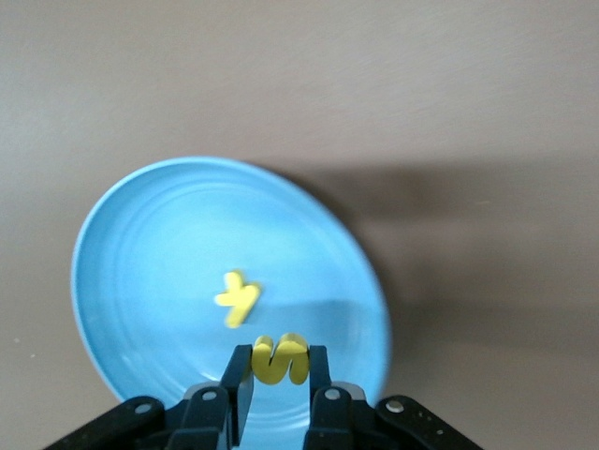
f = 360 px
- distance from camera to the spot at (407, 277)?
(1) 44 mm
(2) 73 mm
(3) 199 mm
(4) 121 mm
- 3
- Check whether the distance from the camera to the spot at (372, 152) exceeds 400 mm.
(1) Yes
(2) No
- 2
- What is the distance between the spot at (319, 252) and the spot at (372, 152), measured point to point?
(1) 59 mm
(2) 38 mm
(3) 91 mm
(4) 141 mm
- 1
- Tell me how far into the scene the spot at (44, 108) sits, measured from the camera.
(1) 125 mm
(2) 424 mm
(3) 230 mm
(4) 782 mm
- 3
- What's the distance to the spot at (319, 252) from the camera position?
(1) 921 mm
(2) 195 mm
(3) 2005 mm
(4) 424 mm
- 2
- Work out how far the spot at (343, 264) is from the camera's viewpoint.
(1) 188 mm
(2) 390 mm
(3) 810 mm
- 1
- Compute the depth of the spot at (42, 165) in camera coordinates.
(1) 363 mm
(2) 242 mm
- 2
